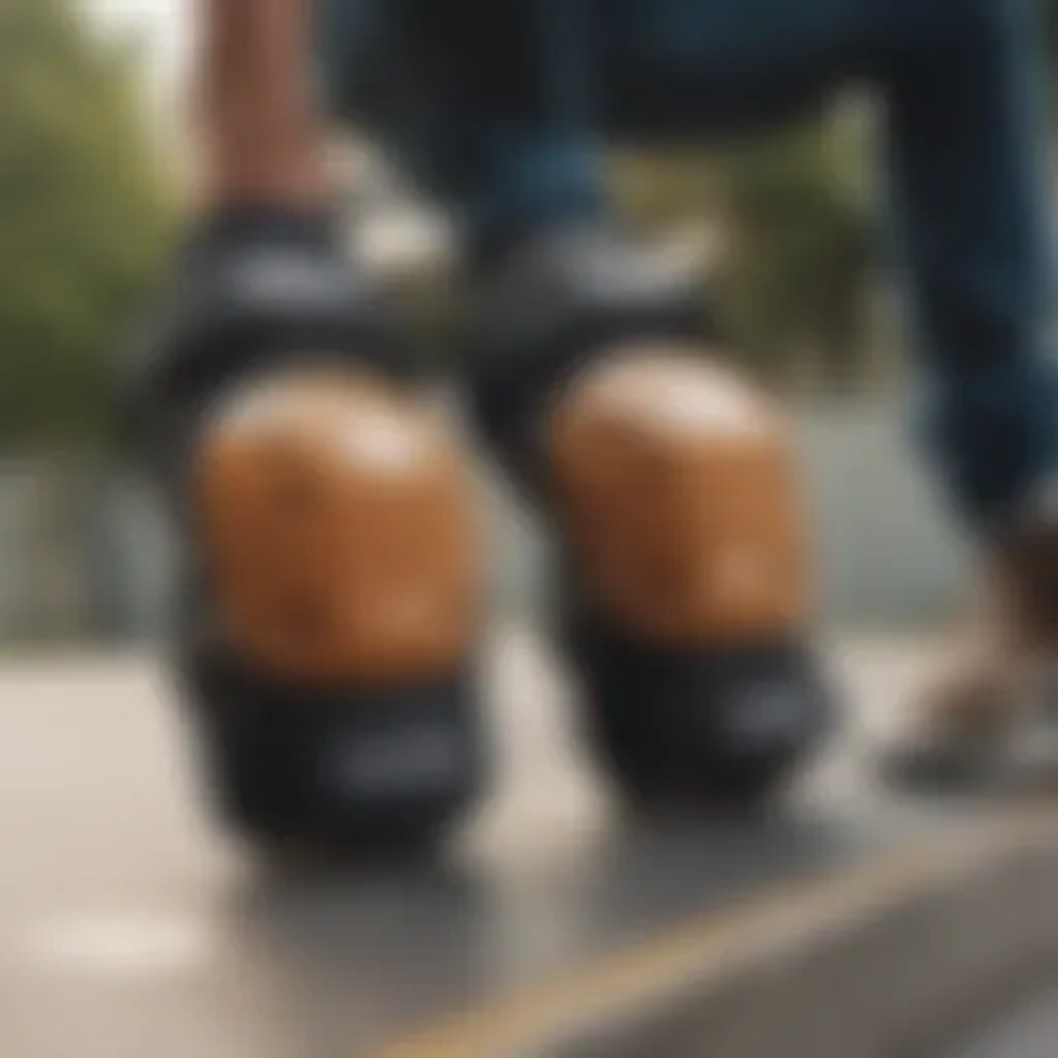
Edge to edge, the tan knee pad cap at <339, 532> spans 0.13 m.
